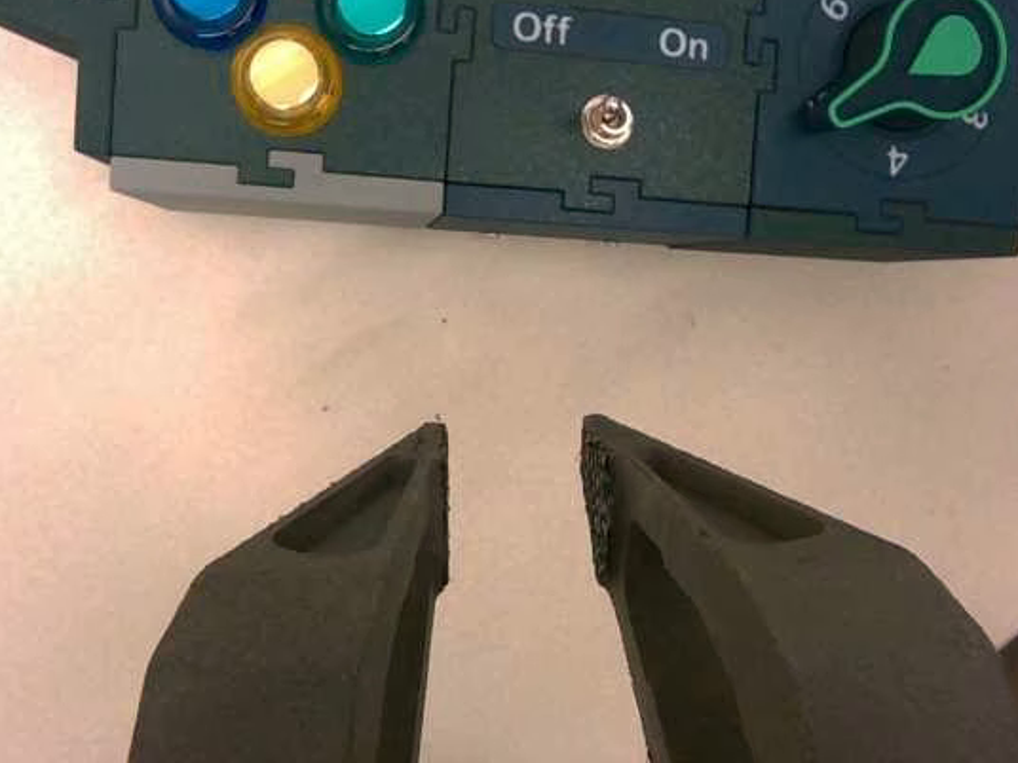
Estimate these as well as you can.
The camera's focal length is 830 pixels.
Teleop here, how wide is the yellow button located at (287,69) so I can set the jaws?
3.2 centimetres.
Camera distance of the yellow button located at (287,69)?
23.9 centimetres.
